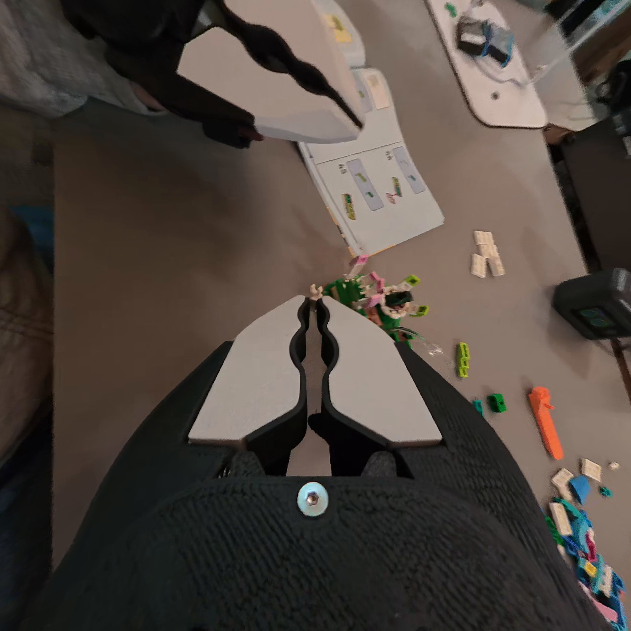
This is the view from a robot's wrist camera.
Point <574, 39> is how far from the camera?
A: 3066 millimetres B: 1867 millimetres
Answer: B
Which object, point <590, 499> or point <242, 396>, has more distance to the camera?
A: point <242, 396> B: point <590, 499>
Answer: B
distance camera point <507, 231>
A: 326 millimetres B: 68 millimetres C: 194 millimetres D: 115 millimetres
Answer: A
